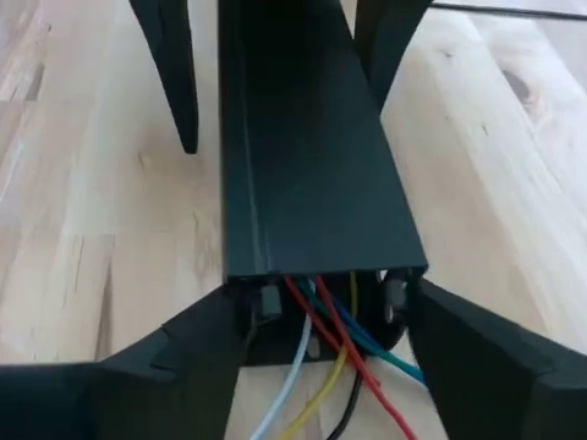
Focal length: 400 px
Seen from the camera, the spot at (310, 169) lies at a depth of 4.4 inches.
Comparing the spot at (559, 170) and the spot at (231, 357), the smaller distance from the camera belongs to the spot at (231, 357).
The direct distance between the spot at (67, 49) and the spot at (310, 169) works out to 6.1 inches.
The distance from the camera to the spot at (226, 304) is 3.4 inches.
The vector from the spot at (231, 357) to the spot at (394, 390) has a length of 2.3 inches.
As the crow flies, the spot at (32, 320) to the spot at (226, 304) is 2.9 inches.
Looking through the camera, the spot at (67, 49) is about 7.4 inches away.
